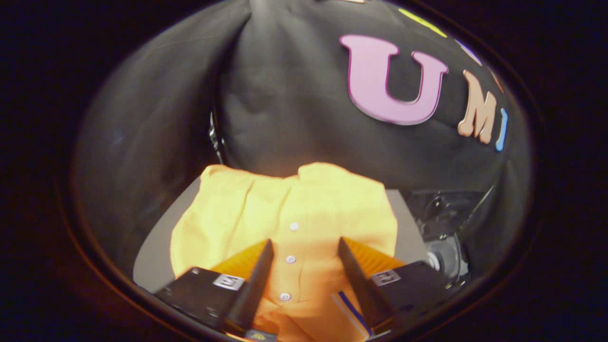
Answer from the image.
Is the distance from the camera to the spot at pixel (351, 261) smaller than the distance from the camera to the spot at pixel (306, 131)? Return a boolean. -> True
